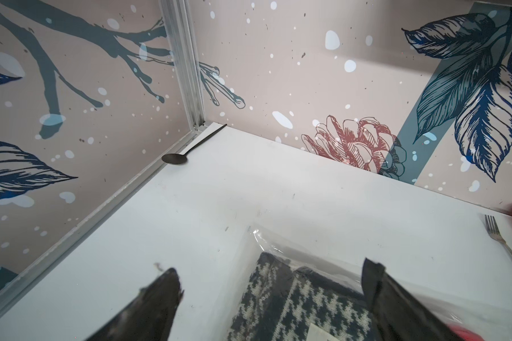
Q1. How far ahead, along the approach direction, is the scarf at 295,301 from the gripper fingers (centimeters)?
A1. Approximately 8.3 cm.

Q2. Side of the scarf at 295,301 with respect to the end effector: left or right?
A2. Right.

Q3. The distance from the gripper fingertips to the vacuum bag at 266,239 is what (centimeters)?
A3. Approximately 25.6 cm.

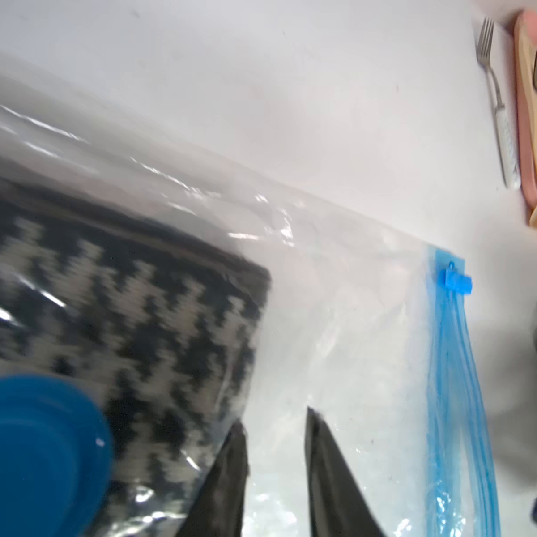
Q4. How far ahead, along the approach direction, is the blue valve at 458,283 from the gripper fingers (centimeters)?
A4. Approximately 14.6 cm.

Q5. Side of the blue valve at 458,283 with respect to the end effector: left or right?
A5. Right.

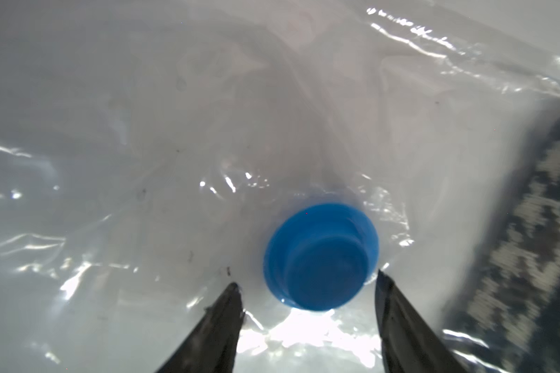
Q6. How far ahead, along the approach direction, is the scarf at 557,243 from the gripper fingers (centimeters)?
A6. Approximately 1.8 cm.

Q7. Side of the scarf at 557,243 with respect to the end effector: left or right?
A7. Right.

